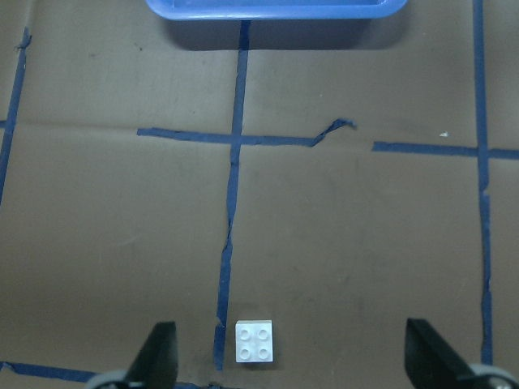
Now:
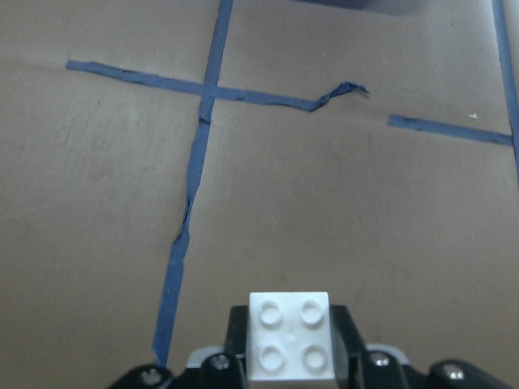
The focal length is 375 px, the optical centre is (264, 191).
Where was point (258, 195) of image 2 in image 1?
[275, 215]
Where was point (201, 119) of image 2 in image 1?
[232, 162]
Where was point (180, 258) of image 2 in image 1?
[227, 262]
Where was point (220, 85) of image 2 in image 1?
[243, 134]
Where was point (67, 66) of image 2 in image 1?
[138, 134]
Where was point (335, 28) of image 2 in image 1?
[329, 70]
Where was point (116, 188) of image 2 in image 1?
[182, 218]
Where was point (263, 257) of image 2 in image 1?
[281, 258]
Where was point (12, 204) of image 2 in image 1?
[122, 234]
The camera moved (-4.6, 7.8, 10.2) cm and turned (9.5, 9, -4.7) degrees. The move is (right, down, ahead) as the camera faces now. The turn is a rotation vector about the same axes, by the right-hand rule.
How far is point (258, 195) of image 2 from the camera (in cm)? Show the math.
In image 1: (275, 215)
Lens distortion: small
Corrected for the turn = (275, 215) rotated by (-9.5, -9, 4.7) degrees = (211, 278)
Disparity in y = 278 − 195 = 83 px
Pixels from centre = 278 − 191 = 87 px
Depth = (focal length × move down − pixels from centre × move ahead) / disparity = (375 × 7.8 − 87 × 10.2) / 83 = (2925 − 887.4) / 83 = 2037.6 / 83 = 24.5 cm
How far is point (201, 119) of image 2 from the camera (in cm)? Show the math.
In image 1: (232, 162)
Lens distortion: small
Corrected for the turn = (232, 162) rotated by (-9.5, -9, 4.7) degrees = (171, 219)
Disparity in y = 219 − 119 = 100 px
Pixels from centre = 219 − 191 = 28 px
Depth = (focal length × move down − pixels from centre × move ahead) / disparity = (375 × 7.8 − 28 × 10.2) / 100 = (2925 − 285.6) / 100 = 2639.4 / 100 = 26.4 cm
